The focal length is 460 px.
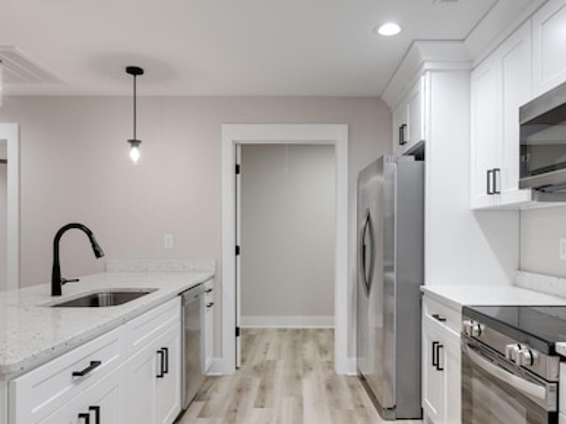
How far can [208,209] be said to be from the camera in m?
4.06

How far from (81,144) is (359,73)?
248 centimetres

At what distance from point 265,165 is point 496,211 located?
11.4ft

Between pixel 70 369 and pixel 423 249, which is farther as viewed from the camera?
pixel 423 249

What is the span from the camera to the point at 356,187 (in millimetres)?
3931

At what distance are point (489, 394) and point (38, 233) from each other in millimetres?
3843

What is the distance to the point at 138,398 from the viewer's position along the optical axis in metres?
2.13

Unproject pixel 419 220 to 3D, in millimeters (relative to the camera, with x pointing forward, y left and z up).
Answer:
(2907, -885, -55)

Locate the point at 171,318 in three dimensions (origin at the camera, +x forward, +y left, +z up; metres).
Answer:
(2.71, 0.66, -0.63)

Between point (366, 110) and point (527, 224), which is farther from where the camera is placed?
point (366, 110)

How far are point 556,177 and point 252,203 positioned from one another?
4.36 metres

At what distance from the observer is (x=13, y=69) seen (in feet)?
11.2

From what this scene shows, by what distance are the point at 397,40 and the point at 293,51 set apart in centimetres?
67

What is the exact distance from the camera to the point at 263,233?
587 centimetres

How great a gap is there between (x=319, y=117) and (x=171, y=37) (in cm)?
152

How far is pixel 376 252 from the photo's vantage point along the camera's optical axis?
3208 millimetres

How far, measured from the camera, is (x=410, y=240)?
2893mm

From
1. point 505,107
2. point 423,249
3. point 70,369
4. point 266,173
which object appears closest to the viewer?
point 70,369

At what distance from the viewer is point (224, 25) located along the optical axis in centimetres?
275

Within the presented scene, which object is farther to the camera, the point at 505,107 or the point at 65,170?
the point at 65,170

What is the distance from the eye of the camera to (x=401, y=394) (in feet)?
9.40

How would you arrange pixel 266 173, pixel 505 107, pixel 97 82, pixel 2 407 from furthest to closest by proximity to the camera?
pixel 266 173
pixel 97 82
pixel 505 107
pixel 2 407

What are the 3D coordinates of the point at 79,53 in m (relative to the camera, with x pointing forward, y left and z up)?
(3.18, 1.34, 1.05)
